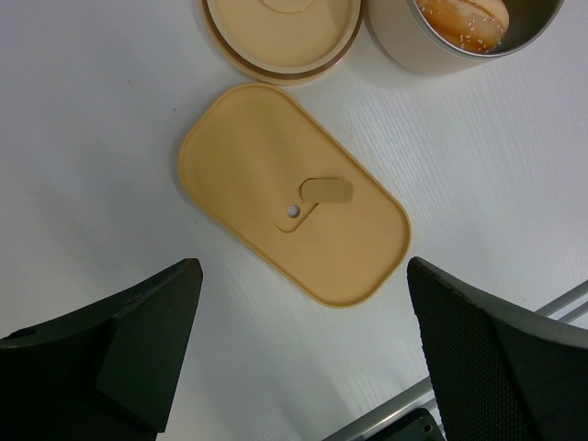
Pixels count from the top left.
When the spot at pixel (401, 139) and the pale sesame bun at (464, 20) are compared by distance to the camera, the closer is the pale sesame bun at (464, 20).
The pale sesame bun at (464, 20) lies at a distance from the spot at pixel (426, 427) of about 33 cm.
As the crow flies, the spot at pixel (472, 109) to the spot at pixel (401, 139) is 7 cm.
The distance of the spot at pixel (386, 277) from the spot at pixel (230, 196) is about 14 cm.
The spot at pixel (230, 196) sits 26 cm from the camera.
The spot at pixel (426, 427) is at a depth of 33 cm.
